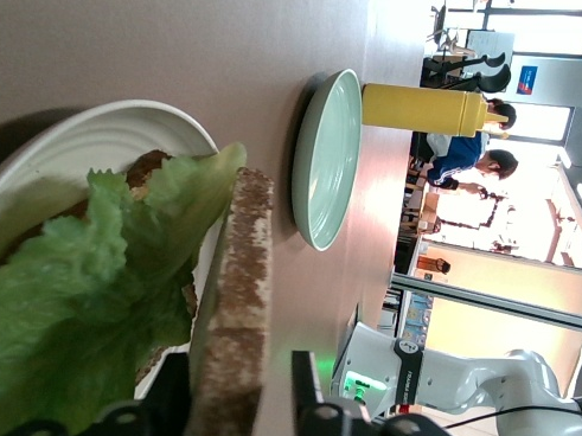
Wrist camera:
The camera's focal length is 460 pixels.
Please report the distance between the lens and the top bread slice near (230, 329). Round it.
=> 0.13 m
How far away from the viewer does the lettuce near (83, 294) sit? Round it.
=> 0.16 m
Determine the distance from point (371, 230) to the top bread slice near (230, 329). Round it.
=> 0.92 m
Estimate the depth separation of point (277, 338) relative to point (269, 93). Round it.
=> 0.14 m
